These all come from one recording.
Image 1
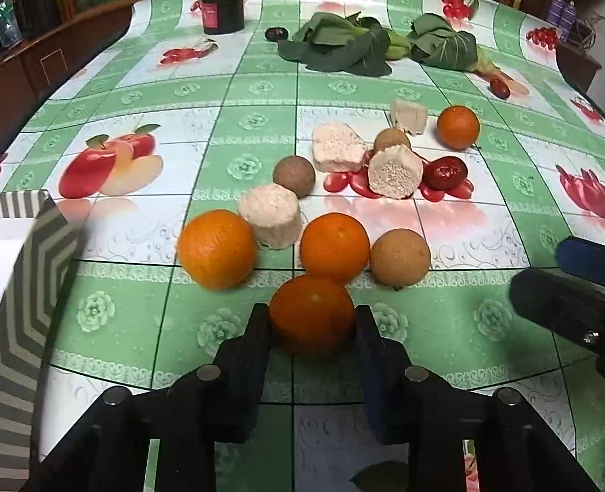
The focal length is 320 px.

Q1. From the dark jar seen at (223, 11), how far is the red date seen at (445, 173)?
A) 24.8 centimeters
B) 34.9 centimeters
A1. B)

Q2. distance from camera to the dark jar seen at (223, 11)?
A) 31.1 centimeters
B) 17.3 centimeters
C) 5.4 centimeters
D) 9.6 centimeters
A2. A)

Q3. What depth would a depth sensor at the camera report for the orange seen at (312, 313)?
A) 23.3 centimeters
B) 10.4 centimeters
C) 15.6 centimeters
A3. B)

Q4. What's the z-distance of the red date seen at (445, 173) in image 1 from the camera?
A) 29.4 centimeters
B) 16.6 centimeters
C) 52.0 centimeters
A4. B)

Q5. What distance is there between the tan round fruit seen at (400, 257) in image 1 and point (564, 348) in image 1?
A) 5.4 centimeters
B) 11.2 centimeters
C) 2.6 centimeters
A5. B)

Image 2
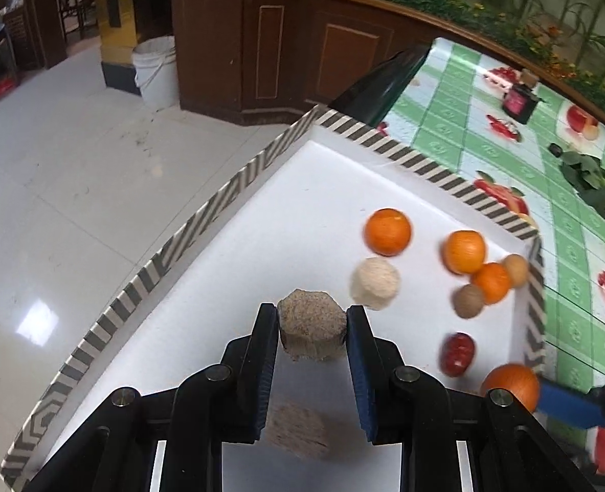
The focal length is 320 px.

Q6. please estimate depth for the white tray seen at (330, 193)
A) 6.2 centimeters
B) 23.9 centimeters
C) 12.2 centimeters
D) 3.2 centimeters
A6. B)

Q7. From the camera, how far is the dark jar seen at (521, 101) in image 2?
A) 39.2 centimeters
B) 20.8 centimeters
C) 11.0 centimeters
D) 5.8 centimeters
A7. A)

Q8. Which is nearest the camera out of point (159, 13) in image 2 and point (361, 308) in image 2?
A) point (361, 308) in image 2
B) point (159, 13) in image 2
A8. A)

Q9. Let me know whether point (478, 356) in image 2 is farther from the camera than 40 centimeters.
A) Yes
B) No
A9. B)

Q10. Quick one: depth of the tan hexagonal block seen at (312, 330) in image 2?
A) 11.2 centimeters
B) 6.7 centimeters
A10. A)

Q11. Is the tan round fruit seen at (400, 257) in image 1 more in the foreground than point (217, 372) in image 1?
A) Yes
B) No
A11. B)

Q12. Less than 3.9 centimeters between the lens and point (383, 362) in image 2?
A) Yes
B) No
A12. B)

